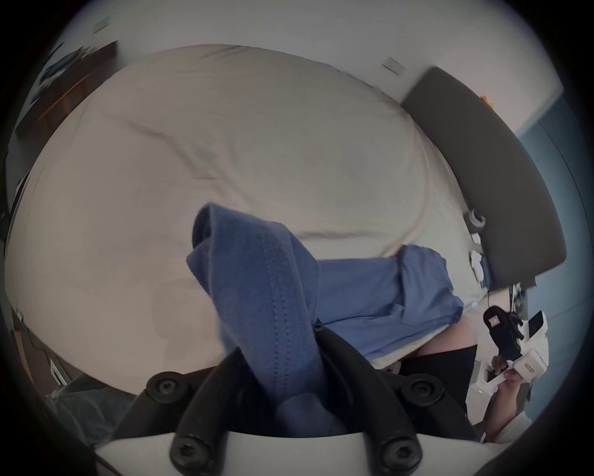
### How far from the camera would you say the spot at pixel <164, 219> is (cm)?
20.0 cm

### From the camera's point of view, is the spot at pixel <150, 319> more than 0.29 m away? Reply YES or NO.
NO

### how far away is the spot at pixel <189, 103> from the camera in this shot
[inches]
11.7 in

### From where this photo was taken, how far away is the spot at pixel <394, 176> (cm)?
42.6 cm

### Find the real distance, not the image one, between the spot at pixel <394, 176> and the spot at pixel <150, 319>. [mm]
595 mm

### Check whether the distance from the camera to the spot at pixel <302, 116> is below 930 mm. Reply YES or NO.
YES

